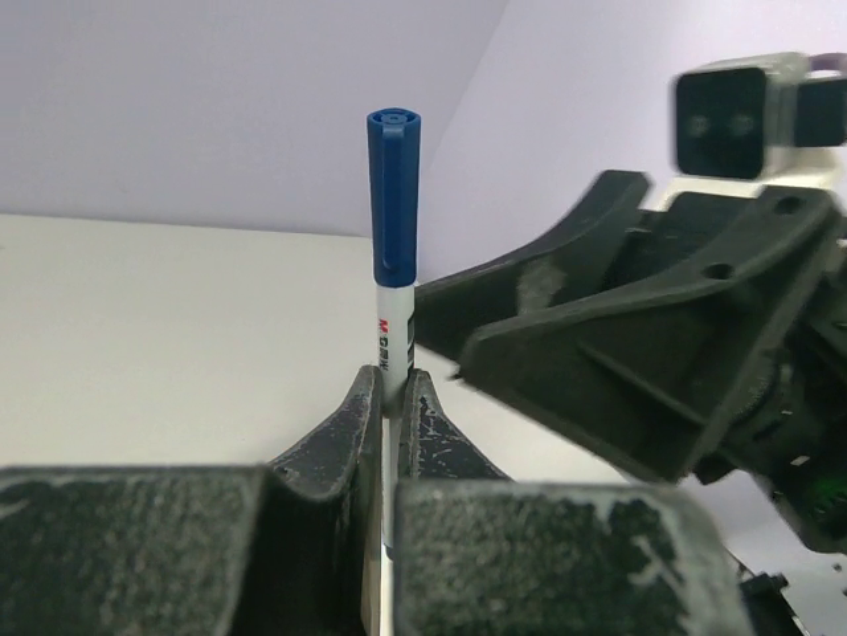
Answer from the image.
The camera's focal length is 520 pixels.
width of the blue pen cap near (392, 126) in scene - 1 centimetre
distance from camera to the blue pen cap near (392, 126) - 11 centimetres
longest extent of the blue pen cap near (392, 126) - 4 centimetres
